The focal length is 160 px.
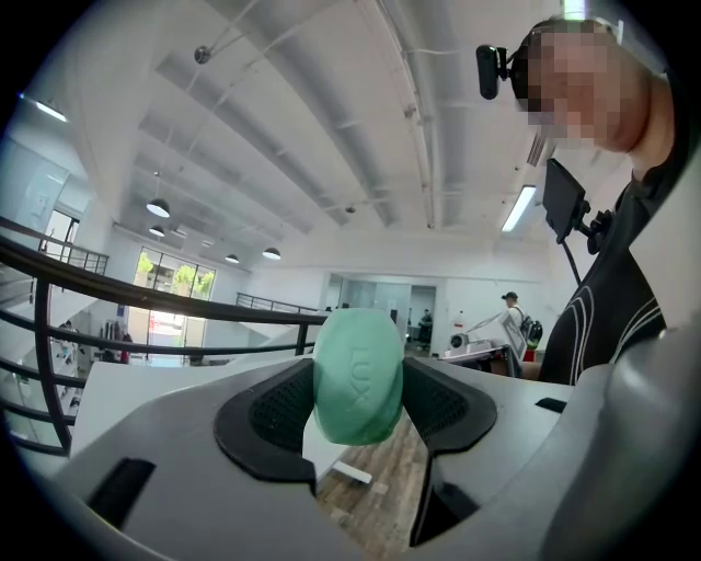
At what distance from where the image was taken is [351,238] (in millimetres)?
5546

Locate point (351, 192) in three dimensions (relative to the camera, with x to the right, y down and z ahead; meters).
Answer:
(-0.093, -2.225, 3.924)

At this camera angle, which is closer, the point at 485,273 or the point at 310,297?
the point at 485,273

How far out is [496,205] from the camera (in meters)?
2.830

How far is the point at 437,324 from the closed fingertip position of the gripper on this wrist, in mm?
6334

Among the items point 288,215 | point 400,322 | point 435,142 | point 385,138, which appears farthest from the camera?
point 400,322

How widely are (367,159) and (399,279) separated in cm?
454.8

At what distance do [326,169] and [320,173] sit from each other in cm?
24.8

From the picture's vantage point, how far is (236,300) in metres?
7.397

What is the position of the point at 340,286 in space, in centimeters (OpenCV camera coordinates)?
(-64.9, 31.4, 732.0)

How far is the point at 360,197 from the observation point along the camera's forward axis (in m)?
4.047

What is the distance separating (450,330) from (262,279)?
7583 mm

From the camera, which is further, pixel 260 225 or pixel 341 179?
pixel 260 225

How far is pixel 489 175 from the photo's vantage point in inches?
88.61

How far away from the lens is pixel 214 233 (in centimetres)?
596.6

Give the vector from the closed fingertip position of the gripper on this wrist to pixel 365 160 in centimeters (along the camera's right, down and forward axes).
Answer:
(20.1, -241.5, 275.1)

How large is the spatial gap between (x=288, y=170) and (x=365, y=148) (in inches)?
74.15

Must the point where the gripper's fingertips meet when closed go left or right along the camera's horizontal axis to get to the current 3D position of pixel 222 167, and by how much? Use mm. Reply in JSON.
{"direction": "left", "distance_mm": 3438}

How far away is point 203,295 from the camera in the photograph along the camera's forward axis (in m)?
6.334

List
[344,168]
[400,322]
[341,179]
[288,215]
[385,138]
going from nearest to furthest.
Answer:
[385,138]
[344,168]
[341,179]
[288,215]
[400,322]

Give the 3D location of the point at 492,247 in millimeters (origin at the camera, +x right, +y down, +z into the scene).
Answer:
(3579, -846, 3538)

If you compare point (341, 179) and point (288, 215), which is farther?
point (288, 215)

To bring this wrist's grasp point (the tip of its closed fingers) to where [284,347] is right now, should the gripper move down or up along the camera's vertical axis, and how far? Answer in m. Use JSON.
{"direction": "down", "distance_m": 0.464}

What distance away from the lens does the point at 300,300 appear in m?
5.960

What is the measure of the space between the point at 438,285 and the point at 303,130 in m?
6.060

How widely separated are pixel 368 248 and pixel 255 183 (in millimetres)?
3846

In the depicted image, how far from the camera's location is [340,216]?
521.3cm
